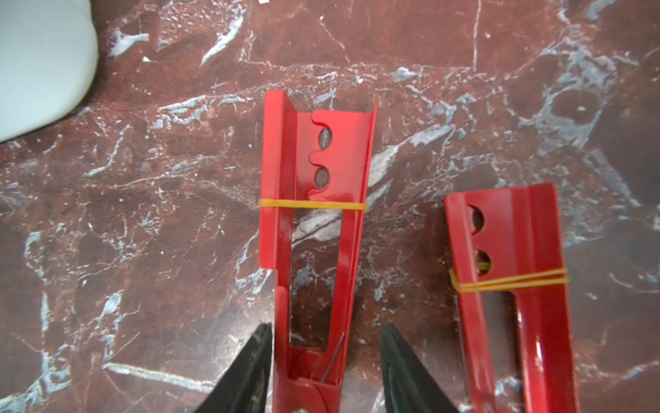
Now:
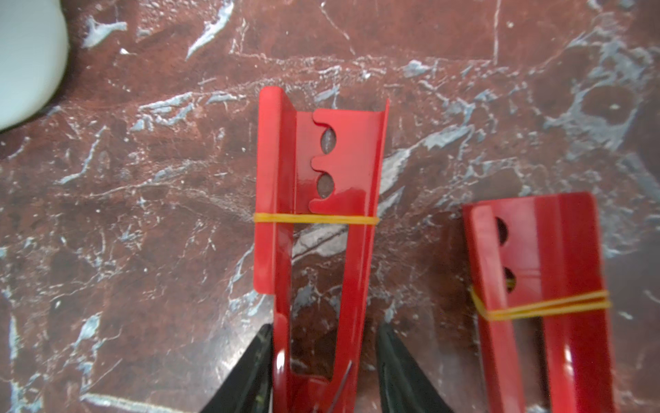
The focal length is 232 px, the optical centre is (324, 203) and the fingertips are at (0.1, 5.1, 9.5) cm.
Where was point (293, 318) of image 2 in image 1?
[292, 297]
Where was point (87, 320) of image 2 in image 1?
[110, 297]
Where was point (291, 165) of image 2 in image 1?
[292, 159]
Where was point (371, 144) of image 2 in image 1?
[363, 141]
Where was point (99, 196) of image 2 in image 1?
[122, 187]
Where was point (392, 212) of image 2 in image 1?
[382, 202]
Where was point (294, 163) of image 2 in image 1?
[295, 157]
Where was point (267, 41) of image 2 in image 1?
[272, 50]
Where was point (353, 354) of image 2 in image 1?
[344, 327]
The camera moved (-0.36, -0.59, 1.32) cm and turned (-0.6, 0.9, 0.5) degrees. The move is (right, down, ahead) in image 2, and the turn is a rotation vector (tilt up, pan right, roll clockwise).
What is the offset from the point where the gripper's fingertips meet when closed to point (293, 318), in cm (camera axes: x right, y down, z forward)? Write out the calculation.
Same point in image 1: (292, 297)
Lens distortion: small
With the camera's turn undone = (292, 297) rotated by (0.6, -0.9, -0.5) degrees = (289, 295)
Shift in y = 295 - 318 = -23 px
Pixels from centre = 295 - 203 = 92 px
Depth = (focal length × move down - pixels from centre × move ahead) / shift = (232 × (-0.59) - 92 × 1.32) / (-23) = (-136.88 - 121.44) / (-23) = -258.32 / (-23) = 11.2 cm
Right of the camera ≈ -1.5 cm
Down from the camera ≈ 5.2 cm
From the fingertips = (right, down, depth) - fingertips = (-1.5, 5.2, 11.2) - (0.1, 5.1, 9.5) = (-1.6, 0.1, 1.7) cm
If I closed now, would that point be between the fingertips? maybe
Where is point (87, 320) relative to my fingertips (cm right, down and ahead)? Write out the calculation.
Same point in image 1: (110, 297)
Lens distortion: small
With the camera's turn undone = (110, 297) rotated by (0.6, -0.9, -0.5) degrees = (105, 297)
Shift in y = 297 - 320 = -23 px
Pixels from centre = 297 - 203 = 94 px
Depth = (focal length × move down - pixels from centre × move ahead) / shift = (232 × (-0.59) - 94 × 1.32) / (-23) = (-136.88 - 124.08) / (-23) = -260.96 / (-23) = 11.3 cm
Right of the camera ≈ -11.6 cm
Down from the camera ≈ 5.3 cm
From the fingertips = (right, down, depth) - fingertips = (-11.6, 5.3, 11.3) - (0.1, 5.1, 9.5) = (-11.7, 0.2, 1.8) cm
If I closed now, would that point be between the fingertips? no
